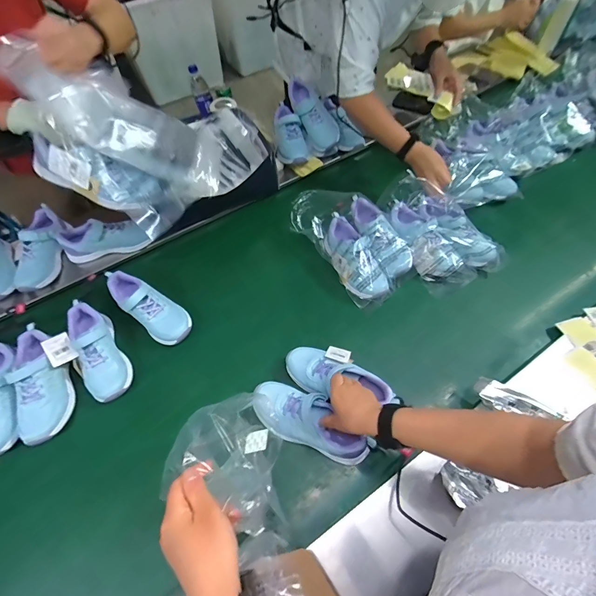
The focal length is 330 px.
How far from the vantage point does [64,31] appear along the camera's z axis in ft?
1.821

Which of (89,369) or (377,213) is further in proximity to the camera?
(377,213)

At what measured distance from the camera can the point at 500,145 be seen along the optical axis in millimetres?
1006

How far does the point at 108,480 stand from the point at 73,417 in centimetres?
14.7

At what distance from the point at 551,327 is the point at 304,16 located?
3.541ft

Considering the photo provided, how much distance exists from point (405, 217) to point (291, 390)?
21.15 inches

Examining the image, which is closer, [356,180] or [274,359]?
[274,359]

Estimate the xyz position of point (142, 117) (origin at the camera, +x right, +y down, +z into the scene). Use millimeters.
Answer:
(-303, -353, 650)

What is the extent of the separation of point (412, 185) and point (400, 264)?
21.8cm

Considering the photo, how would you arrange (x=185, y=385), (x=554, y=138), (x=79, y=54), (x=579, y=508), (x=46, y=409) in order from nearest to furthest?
(x=579, y=508) < (x=79, y=54) < (x=46, y=409) < (x=185, y=385) < (x=554, y=138)

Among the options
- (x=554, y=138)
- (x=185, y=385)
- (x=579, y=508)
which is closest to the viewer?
(x=579, y=508)

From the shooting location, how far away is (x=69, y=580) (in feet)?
1.850

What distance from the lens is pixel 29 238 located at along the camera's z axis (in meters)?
0.823

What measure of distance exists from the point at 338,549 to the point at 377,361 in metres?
0.778

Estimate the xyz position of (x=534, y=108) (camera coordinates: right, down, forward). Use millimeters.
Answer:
(766, -613, 1079)

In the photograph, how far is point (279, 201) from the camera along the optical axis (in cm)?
104.3

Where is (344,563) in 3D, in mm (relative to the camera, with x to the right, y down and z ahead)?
(154, 870, 1093)

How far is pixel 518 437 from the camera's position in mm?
358

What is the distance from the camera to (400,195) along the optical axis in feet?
2.840

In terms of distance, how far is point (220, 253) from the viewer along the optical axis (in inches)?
35.62

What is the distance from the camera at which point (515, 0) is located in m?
1.400

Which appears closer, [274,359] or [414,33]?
[274,359]

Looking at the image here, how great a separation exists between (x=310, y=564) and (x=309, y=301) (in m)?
0.507
